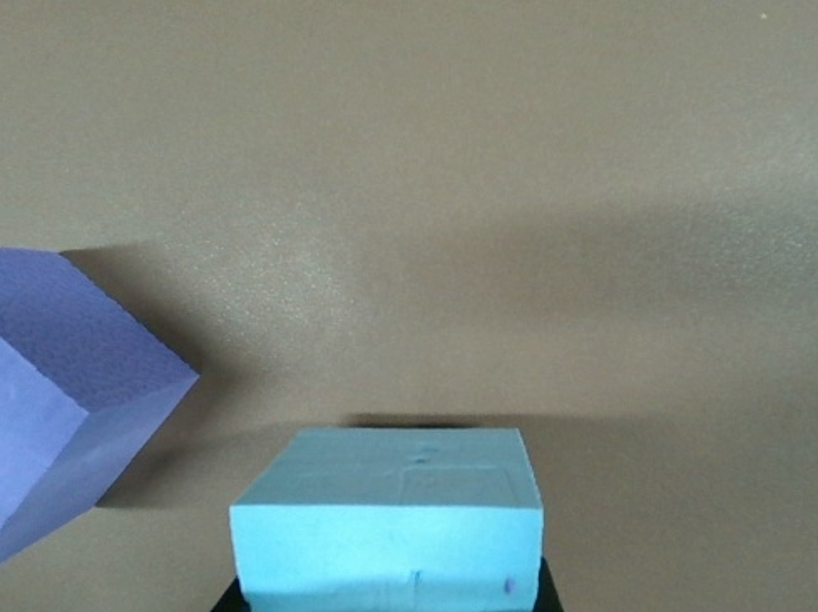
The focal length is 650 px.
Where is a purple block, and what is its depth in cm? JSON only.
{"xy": [12, 400], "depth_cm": 14.8}
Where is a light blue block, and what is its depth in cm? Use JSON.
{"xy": [387, 540], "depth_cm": 12.7}
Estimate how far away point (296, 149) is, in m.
0.193
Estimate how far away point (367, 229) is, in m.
0.195
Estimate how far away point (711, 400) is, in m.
0.195
